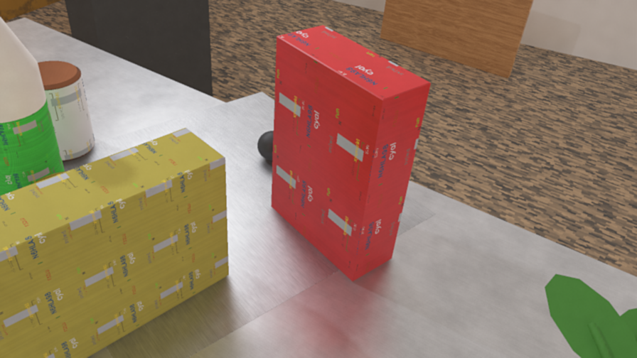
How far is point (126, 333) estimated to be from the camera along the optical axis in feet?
1.660

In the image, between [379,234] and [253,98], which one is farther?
[253,98]

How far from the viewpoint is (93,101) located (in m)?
0.835

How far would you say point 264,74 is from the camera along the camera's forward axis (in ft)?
9.247

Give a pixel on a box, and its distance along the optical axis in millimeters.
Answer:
(343, 145), 512 millimeters

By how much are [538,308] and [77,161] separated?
1.906ft

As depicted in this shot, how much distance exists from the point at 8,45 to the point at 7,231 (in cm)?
19.0

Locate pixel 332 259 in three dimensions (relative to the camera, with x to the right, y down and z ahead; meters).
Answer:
(0.015, 0.088, 0.598)

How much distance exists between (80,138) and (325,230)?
348 millimetres

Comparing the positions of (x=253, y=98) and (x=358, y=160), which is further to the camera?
(x=253, y=98)

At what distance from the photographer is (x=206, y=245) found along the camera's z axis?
0.526m

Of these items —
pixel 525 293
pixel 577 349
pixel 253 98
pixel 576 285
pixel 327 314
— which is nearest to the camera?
pixel 577 349

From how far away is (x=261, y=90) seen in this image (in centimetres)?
268.4

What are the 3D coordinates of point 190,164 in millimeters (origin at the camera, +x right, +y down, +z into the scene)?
(-110, -13, 471)

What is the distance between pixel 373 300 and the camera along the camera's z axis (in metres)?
0.564

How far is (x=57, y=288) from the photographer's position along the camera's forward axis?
42.4 centimetres

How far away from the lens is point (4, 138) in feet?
1.680

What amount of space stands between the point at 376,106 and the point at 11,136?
13.43 inches
